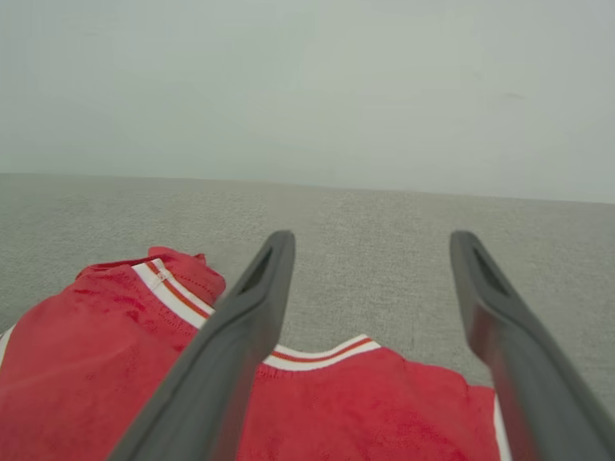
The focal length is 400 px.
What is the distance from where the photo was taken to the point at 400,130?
1.942 ft

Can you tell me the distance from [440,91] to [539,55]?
139mm

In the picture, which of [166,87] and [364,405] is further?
[166,87]

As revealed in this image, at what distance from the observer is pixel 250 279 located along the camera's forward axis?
94 millimetres

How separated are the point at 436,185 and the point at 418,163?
48 millimetres

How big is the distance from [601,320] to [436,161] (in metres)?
0.399

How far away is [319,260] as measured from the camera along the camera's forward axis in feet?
1.056

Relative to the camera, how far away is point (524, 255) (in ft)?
1.004

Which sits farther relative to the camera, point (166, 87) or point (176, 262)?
point (166, 87)

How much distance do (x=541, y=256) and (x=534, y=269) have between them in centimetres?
2.1

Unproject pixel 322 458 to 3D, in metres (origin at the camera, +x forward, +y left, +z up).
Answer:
(0.172, -0.007, -0.099)

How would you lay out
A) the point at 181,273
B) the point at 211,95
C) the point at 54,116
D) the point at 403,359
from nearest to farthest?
the point at 403,359, the point at 181,273, the point at 211,95, the point at 54,116

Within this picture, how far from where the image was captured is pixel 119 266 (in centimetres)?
25.1

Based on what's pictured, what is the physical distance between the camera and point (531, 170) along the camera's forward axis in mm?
561

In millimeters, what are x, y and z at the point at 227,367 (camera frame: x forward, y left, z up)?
(75, 14, -25)

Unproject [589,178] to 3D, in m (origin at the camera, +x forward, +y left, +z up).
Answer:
(0.539, -0.431, 0.079)

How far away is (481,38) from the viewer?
491 millimetres

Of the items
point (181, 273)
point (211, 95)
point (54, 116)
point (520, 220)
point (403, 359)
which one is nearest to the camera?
point (403, 359)

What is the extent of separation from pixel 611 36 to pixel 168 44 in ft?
2.074

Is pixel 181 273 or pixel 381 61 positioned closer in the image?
pixel 181 273

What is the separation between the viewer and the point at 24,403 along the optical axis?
0.184 m

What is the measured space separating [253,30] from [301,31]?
73 mm

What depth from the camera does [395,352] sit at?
0.779 feet
